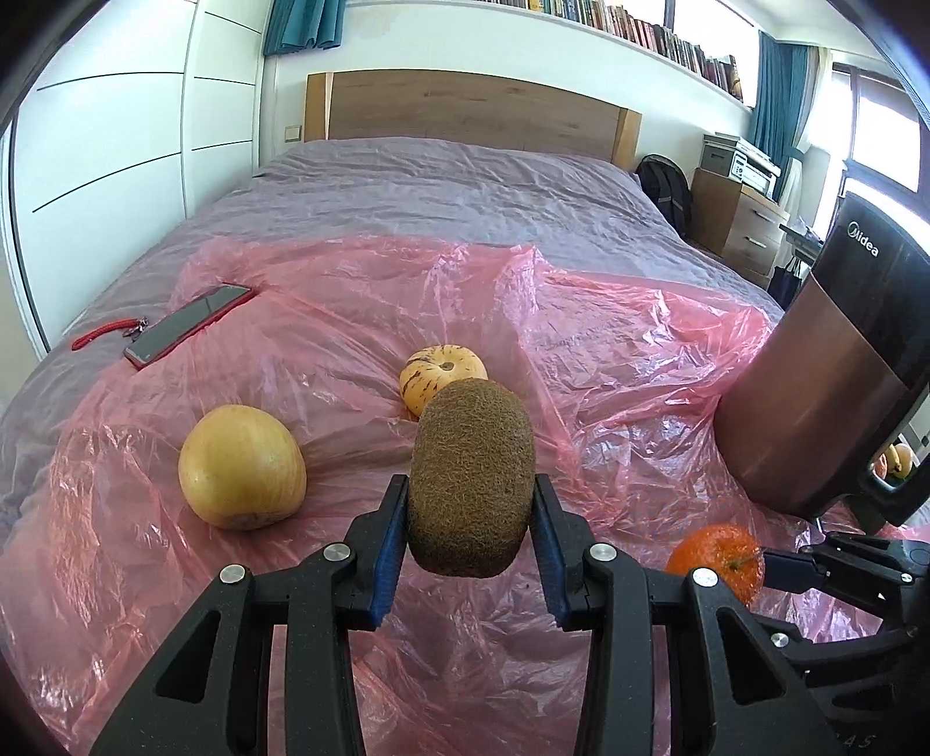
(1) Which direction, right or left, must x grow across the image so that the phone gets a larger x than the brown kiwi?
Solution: left
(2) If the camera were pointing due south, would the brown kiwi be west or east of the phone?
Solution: west
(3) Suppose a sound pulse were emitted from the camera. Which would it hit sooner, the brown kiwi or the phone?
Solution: the brown kiwi
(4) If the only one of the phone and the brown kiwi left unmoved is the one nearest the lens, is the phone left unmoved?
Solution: no
